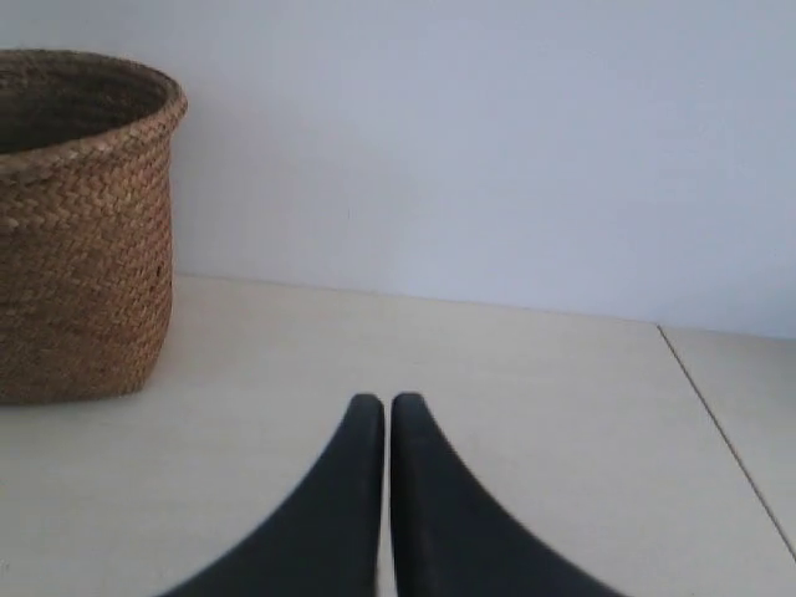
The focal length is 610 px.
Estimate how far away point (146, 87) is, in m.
0.529
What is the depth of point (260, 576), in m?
0.061
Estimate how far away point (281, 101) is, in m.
0.580
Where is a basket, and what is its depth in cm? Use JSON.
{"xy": [75, 249], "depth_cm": 43.2}
